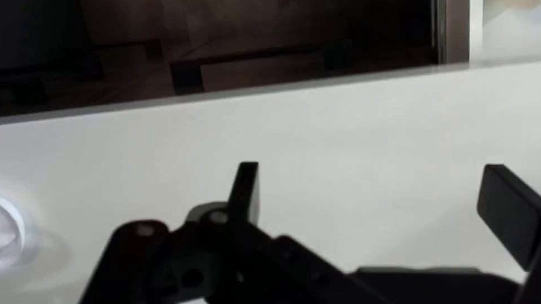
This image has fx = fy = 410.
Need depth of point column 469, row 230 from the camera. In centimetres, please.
46.9 cm
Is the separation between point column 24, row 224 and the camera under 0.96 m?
yes
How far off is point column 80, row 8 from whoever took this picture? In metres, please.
1.269 m
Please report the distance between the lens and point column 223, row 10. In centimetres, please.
123.3 cm
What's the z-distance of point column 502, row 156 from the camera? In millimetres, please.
432 mm
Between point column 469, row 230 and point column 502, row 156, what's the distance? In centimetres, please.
9.6 cm
